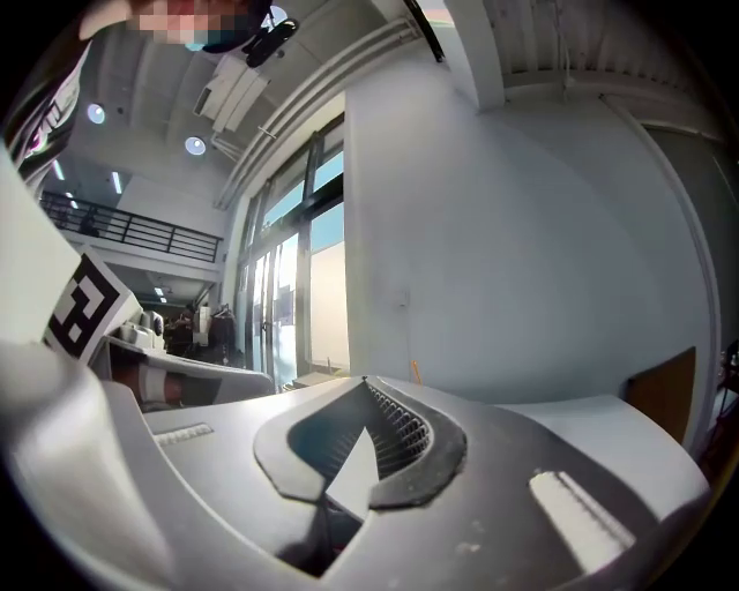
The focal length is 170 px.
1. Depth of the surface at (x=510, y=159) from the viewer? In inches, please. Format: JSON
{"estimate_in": 25}
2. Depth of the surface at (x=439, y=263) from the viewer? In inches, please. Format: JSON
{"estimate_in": 32}
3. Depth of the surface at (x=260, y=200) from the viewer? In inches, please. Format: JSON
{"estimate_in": 136}
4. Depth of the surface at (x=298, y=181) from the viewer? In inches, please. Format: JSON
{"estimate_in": 100}
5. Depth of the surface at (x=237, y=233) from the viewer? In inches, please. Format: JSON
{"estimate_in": 142}
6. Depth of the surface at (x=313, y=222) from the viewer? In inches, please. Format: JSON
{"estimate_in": 82}
